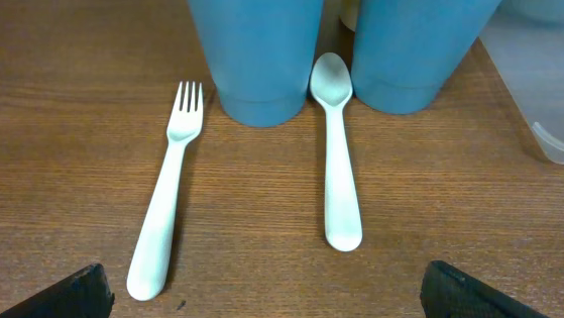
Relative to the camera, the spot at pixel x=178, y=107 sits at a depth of 10 inches.
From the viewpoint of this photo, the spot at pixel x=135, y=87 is 11 inches away.
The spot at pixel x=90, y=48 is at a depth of 12 inches.
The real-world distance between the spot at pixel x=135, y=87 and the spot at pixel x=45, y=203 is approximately 5 inches.
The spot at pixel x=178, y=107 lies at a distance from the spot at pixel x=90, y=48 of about 5 inches.
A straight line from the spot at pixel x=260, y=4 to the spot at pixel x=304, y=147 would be 4 inches long.
